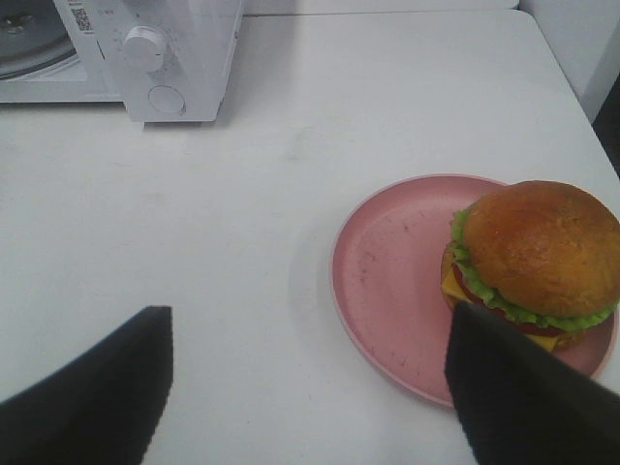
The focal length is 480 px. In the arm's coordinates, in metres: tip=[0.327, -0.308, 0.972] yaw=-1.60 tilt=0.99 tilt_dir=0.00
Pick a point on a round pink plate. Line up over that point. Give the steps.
Round pink plate: at (387, 282)
Where the gripper would land: below the image
Gap right in the image: about 0.062 m
Gap up in the image: about 0.140 m
Image right, in the arm's axes = (cos(yaw), sin(yaw)) = (cos(-1.60), sin(-1.60)) = (-0.029, -1.000)
Image up, in the arm's axes = (-sin(yaw), cos(yaw)) = (1.000, -0.029)
Move = gap right * image right + gap up * image up = 0.062 * (-0.029, -1.000) + 0.140 * (1.000, -0.029) = (0.138, -0.066) m
Target = tip + move = (0.327, -0.308) + (0.138, -0.066) = (0.465, -0.374) m
Distance to move = sqrt(0.138^2 + (-0.066)^2) = 0.153 m
Lined up before the move (within 0.02 m)? 0.153 >= 0.02, so no
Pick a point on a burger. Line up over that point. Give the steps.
Burger: at (533, 254)
Where the gripper would land: below the image
Gap right in the image: about 0.136 m
Gap up in the image: about 0.107 m
Image right, in the arm's axes = (cos(yaw), sin(yaw)) = (cos(-1.60), sin(-1.60)) = (-0.029, -1.000)
Image up, in the arm's axes = (-sin(yaw), cos(yaw)) = (1.000, -0.029)
Move = gap right * image right + gap up * image up = 0.136 * (-0.029, -1.000) + 0.107 * (1.000, -0.029) = (0.103, -0.139) m
Target = tip + move = (0.327, -0.308) + (0.103, -0.139) = (0.430, -0.447) m
Distance to move = sqrt(0.103^2 + (-0.139)^2) = 0.173 m
Lined up before the move (within 0.02 m)? 0.173 >= 0.02, so no
